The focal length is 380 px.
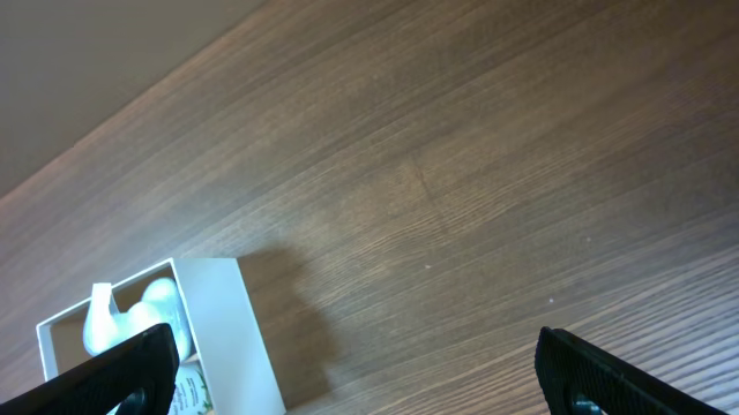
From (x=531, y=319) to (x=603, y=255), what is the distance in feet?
0.296

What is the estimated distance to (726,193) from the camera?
0.331 m

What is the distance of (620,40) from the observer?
1.221ft

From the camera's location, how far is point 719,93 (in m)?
0.343

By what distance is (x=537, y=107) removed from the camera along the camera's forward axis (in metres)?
0.384

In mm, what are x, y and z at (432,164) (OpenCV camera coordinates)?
(72, -45, 405)

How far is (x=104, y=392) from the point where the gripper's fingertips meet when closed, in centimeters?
5.5

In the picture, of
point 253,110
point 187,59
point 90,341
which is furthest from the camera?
point 187,59

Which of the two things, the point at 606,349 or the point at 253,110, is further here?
the point at 253,110

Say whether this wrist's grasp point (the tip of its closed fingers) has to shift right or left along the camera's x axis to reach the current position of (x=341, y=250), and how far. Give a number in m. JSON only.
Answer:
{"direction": "left", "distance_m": 0.028}

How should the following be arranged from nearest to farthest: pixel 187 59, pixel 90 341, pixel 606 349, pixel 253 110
pixel 90 341, pixel 606 349, pixel 253 110, pixel 187 59

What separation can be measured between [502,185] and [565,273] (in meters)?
0.103

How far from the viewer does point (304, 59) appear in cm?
46.6

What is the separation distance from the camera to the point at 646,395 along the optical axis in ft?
0.201

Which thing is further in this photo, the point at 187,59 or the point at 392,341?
the point at 187,59

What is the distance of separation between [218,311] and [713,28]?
1.813ft

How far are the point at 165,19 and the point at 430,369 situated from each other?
50.0 cm

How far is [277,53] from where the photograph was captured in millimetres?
478

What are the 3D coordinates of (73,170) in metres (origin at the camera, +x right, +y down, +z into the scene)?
(-0.430, -0.053, 0.544)

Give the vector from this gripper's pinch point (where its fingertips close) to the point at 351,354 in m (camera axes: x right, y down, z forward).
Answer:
(-0.015, 0.124, 0.304)

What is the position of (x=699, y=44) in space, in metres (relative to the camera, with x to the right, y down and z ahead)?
(0.317, -0.154, 0.353)

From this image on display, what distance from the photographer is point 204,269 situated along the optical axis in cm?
39.0

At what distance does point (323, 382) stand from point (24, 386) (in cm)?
44.0

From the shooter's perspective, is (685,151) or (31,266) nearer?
(685,151)

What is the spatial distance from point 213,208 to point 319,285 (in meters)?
0.172

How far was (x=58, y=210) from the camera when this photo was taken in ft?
1.777

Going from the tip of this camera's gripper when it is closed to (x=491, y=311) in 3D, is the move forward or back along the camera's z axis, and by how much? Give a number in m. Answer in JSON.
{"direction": "forward", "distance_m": 0.274}
